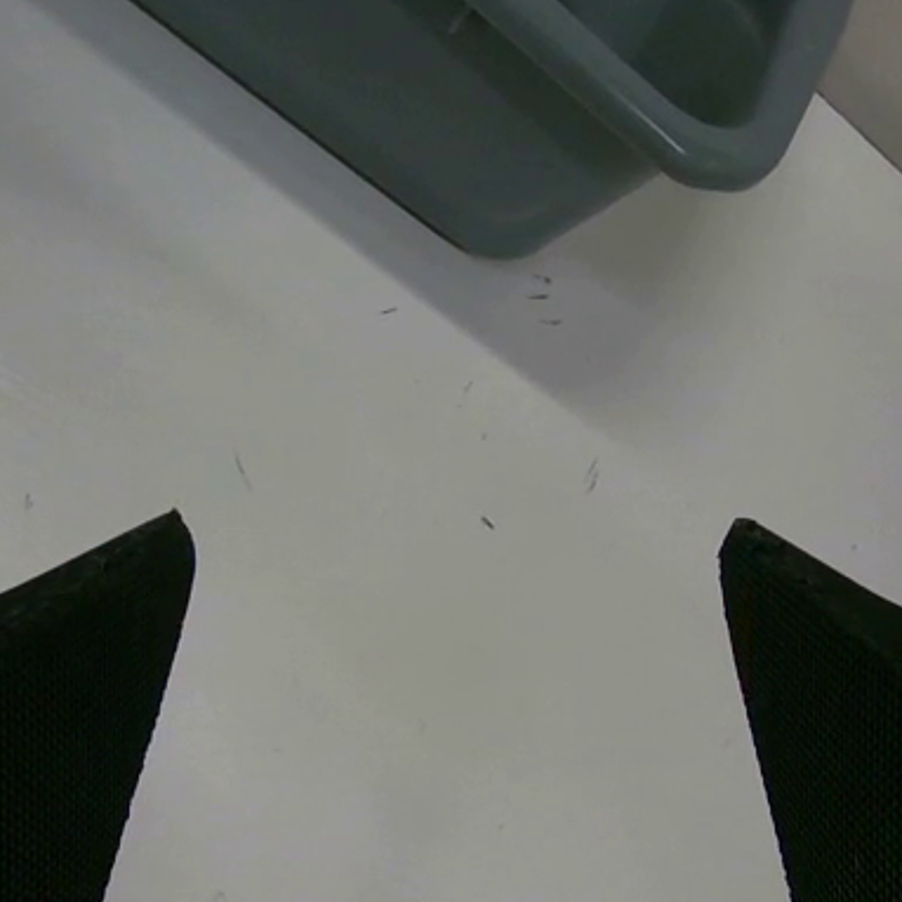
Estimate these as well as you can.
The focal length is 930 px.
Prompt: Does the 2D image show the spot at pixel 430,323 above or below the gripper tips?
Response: Above.

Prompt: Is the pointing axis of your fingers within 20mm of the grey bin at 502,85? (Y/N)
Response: N.

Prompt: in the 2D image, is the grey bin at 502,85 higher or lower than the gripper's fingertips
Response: Higher.

